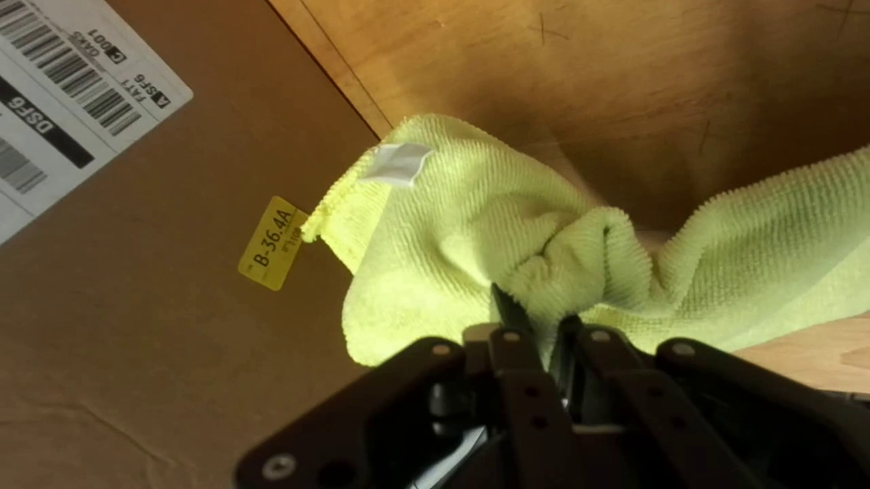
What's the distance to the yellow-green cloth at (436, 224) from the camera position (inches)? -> 6.9 inches
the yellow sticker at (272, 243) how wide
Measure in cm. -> 2.4 centimeters
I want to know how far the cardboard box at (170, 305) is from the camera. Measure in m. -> 0.215 meters
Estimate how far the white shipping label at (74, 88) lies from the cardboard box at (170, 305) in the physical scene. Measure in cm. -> 9.8 centimeters
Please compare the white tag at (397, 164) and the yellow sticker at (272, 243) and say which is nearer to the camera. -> the white tag
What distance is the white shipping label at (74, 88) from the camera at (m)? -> 0.207 meters
